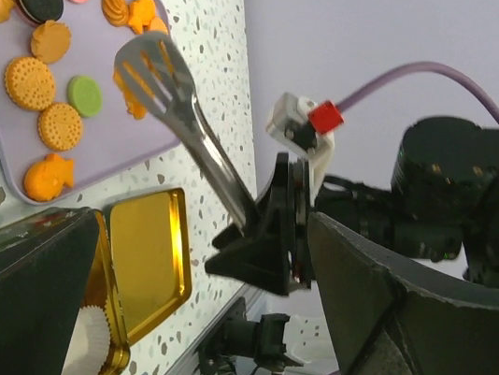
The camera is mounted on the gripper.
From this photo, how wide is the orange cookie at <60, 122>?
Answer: 5 cm
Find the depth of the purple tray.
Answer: 44 cm
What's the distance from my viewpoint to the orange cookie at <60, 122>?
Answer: 35 cm
